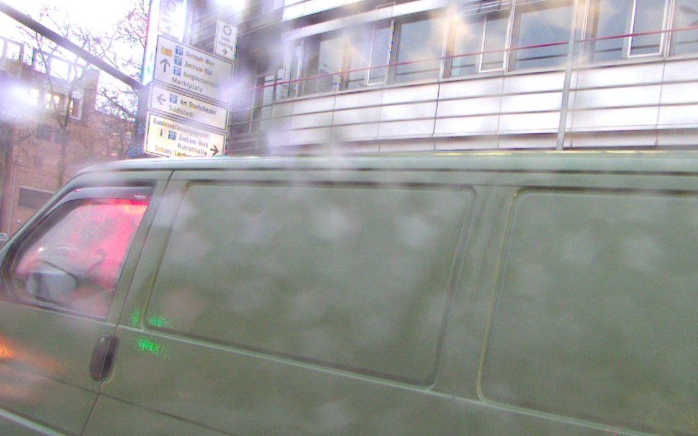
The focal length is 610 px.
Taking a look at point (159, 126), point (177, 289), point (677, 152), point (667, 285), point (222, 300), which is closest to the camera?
point (667, 285)

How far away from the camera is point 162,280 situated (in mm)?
2112

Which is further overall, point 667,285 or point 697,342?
point 667,285

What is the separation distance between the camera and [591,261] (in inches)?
48.2

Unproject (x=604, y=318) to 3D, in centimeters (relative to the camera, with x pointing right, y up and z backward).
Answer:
(56, -21, -129)

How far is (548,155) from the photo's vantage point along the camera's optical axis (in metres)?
1.57

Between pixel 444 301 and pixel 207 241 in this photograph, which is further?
pixel 207 241

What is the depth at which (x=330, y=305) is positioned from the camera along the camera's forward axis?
172 centimetres

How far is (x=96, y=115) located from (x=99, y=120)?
13cm

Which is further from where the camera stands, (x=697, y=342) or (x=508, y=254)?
(x=508, y=254)

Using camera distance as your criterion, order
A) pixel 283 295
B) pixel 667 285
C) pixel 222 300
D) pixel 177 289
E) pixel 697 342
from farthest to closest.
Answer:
pixel 177 289
pixel 222 300
pixel 283 295
pixel 667 285
pixel 697 342

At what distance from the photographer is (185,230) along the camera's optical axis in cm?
215

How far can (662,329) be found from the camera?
3.69 feet

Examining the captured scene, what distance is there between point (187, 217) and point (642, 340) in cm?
152

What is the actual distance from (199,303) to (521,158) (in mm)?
1087

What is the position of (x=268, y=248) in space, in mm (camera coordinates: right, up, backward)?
(-237, -89, -1823)

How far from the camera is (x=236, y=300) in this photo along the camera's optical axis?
74.8 inches

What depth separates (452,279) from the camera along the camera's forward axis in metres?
1.39

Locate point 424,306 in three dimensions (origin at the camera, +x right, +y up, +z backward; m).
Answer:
(0.20, -0.22, -1.57)

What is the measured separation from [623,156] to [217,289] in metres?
1.23

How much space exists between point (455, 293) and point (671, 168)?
57 cm

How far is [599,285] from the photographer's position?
1.35 m

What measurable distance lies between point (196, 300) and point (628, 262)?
4.28 feet
